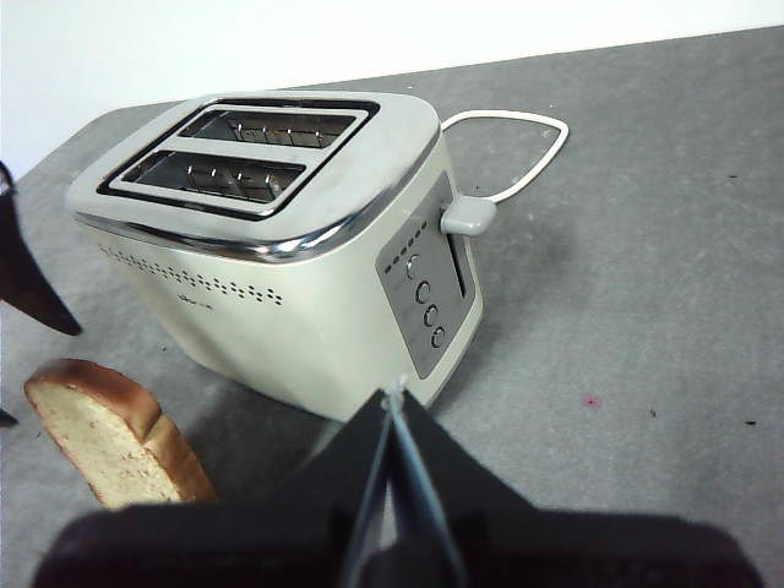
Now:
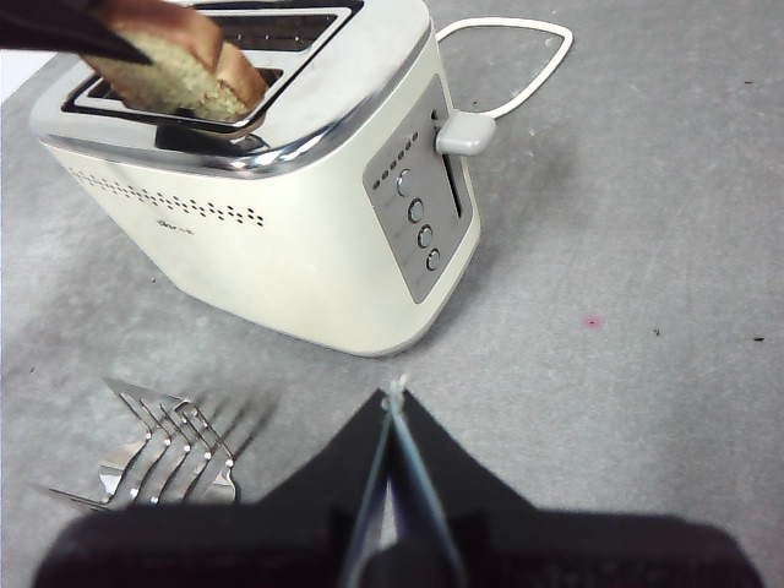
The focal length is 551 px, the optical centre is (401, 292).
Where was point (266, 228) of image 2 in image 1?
[283, 307]
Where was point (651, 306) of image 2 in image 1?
[647, 388]
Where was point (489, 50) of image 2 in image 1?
[490, 140]
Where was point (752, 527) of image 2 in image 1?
out of view
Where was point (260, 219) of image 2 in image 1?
[278, 299]
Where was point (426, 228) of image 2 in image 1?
[432, 308]
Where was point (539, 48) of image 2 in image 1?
[537, 139]
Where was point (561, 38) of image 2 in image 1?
[558, 130]
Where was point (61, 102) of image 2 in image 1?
[97, 184]
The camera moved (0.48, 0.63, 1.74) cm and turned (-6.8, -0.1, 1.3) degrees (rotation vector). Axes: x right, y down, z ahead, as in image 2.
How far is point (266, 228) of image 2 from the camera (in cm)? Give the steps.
Match in image 1: (283, 307)
Lens distortion: small
Without the rotation = (283, 307) rotated by (6.8, 0.1, -1.3) degrees = (283, 244)
Parallax in x = 283 - 266 = 17 px
Pixels from centre = 283 - 401 = -118 px
Depth = (focal length * move right - pixels from centre * move ahead) / parallax = (551 * 0.48 - (-118) * 1.74) / 17 = (264.48 - (-205.32)) / 17 = 469.8 / 17 = 27.6 cm
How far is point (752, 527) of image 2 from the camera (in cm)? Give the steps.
Match in image 1: out of view, so can't triangulate
Estimated depth: about 26.0 cm
